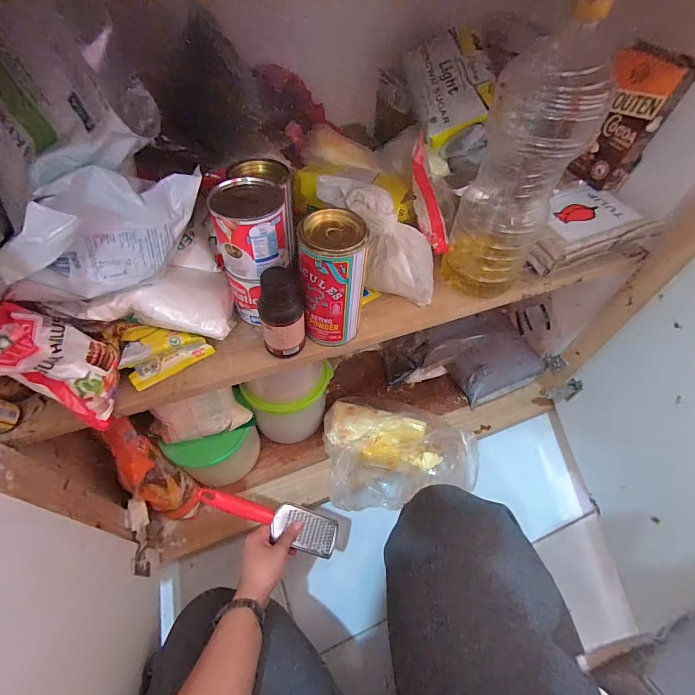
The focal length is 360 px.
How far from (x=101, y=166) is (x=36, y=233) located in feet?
0.27

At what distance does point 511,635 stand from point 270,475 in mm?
468

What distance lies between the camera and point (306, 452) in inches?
29.38

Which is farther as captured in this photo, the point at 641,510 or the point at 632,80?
the point at 641,510

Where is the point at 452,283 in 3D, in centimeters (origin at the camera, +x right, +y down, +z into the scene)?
(14.8, -9.1, 51.1)

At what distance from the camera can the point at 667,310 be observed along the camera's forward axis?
549mm

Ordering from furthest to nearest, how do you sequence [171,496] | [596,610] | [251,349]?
[596,610], [171,496], [251,349]

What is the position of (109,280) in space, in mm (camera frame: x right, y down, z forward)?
(-229, -64, 347)

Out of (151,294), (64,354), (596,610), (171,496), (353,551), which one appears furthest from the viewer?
(353,551)

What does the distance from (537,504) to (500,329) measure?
0.39 meters

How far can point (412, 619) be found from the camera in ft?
1.41

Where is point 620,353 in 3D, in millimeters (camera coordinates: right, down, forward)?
(481, 11, 635)

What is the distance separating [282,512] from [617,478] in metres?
0.58

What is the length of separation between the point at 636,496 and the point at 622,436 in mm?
96

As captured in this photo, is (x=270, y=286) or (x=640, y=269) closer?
(x=270, y=286)

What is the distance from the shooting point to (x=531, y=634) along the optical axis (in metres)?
0.36

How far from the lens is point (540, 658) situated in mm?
352

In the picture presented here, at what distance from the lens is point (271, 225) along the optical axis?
1.153 feet

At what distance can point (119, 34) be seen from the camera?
36.0 cm

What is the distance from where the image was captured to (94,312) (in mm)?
372

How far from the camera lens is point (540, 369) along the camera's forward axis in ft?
2.73

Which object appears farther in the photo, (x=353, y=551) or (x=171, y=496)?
(x=353, y=551)

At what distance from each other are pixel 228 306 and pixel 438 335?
0.56m
